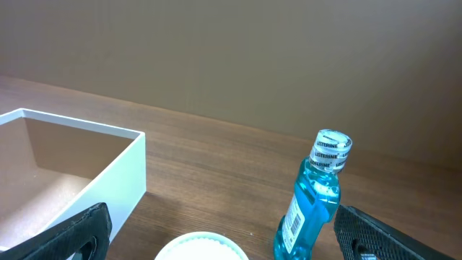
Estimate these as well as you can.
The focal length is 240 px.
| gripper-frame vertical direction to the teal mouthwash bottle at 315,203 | down |
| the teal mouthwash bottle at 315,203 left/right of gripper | right |
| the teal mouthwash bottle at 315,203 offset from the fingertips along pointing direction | 3.9 inches |
